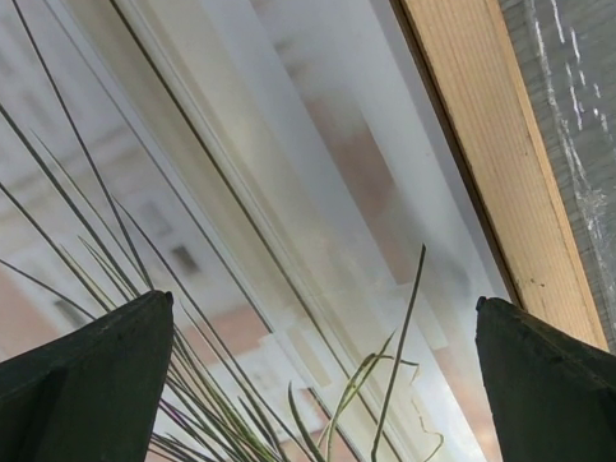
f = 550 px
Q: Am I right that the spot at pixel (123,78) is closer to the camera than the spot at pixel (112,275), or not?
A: yes
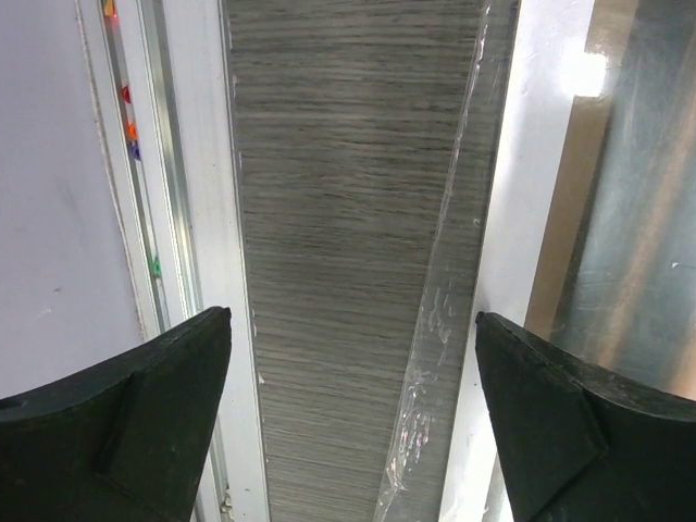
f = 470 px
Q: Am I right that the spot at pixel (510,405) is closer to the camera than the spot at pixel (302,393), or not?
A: yes
